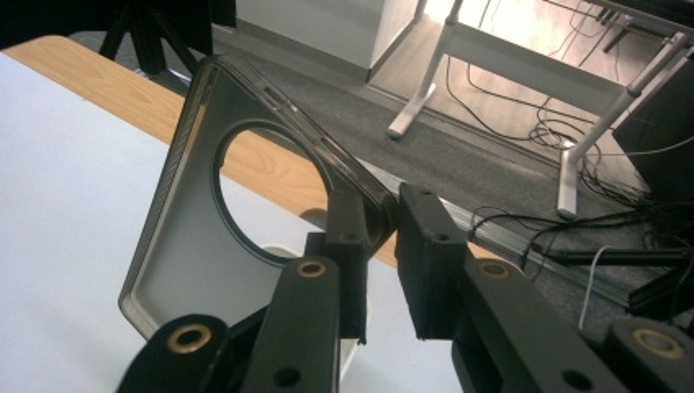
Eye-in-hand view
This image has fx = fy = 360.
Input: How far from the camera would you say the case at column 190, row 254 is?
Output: About 6.2 inches.
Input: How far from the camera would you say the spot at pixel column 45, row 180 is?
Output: About 14.7 inches.
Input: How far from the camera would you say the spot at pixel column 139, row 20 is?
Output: About 53.4 inches.
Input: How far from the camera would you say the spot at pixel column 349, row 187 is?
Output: About 4.3 inches.
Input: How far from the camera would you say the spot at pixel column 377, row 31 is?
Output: About 61.3 inches.
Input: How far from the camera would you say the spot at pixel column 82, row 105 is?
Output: About 17.8 inches.
